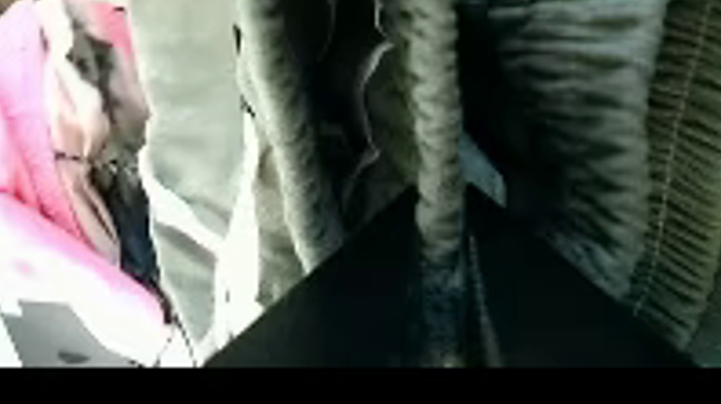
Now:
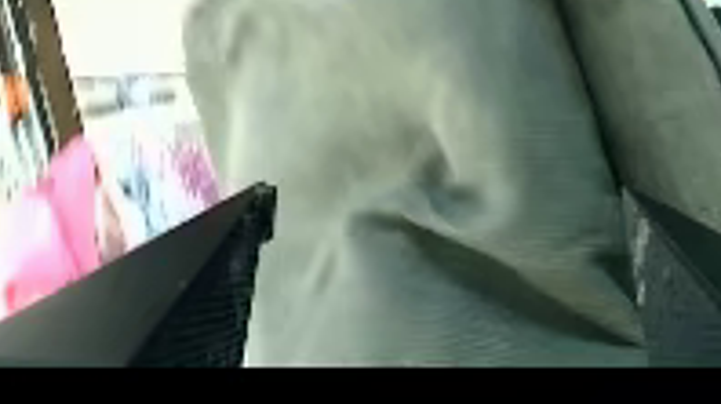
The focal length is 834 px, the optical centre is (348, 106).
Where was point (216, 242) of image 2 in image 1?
on the gripper
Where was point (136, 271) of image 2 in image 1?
on the gripper
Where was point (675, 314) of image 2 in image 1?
on the gripper
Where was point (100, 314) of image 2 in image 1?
on the gripper
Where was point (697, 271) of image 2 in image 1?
on the gripper
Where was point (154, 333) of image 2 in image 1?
on the gripper
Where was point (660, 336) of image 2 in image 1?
on the gripper
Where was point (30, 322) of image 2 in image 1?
on the gripper
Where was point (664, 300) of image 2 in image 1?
on the gripper
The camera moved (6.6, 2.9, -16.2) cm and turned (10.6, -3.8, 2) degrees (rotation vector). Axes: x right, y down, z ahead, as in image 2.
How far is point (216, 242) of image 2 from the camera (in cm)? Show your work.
Same point in image 1: it moves with the camera, so can't triangulate
Depth by eye: about 13.7 cm
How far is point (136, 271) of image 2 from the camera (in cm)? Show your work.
Same point in image 1: it moves with the camera, so can't triangulate
Depth by eye: about 12.6 cm
